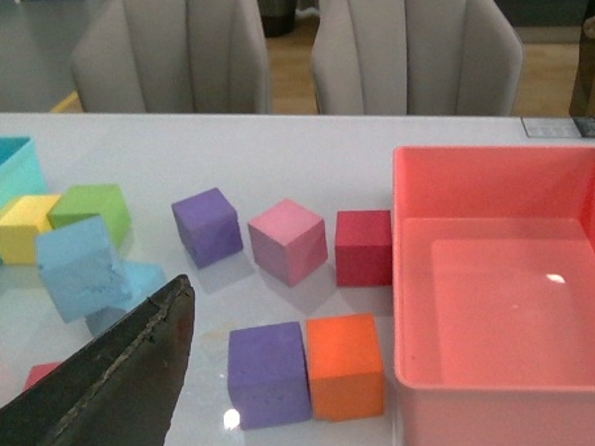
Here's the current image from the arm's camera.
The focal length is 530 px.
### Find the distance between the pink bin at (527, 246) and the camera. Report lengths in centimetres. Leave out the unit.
62.9

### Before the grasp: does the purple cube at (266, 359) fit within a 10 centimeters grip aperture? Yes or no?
yes

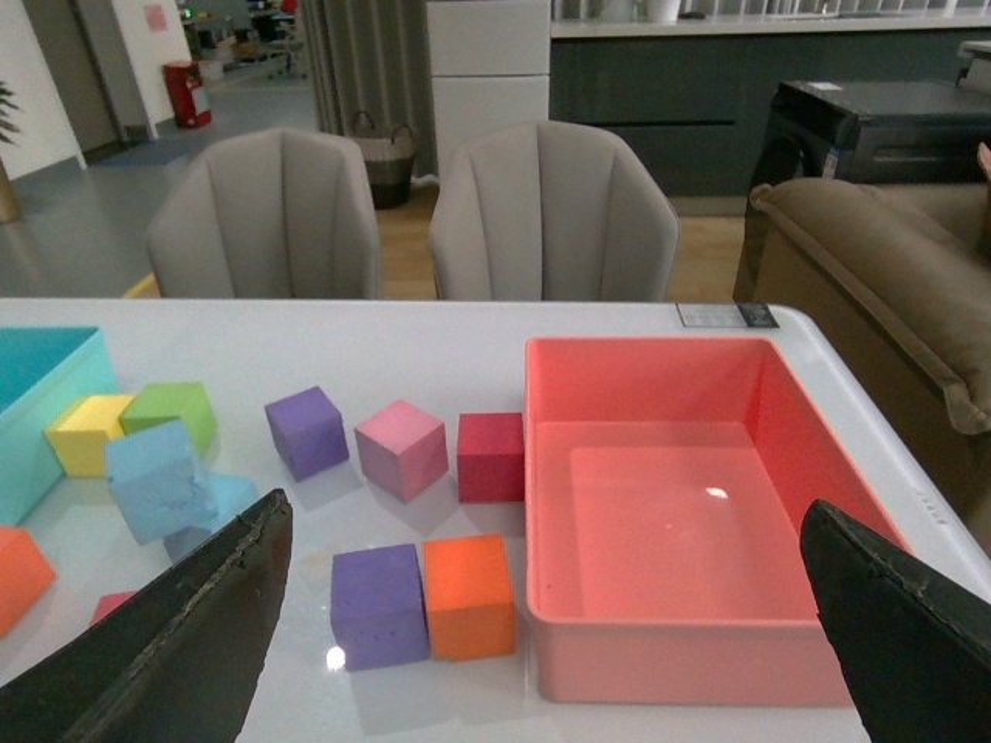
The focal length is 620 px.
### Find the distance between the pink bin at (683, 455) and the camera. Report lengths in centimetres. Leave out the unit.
62.9

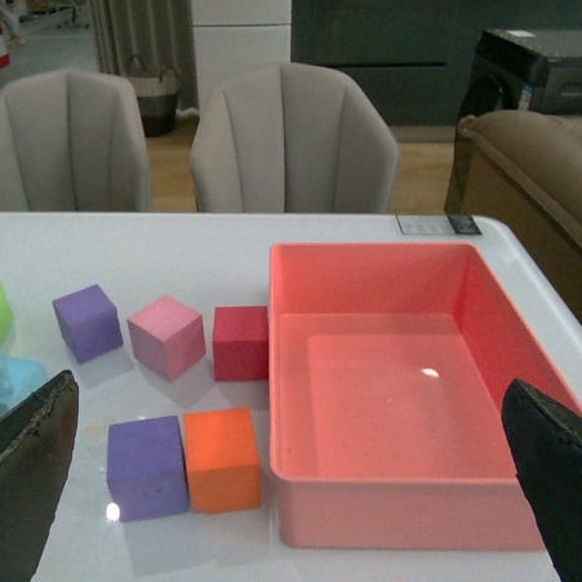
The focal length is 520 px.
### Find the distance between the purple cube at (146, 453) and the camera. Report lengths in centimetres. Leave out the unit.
42.8

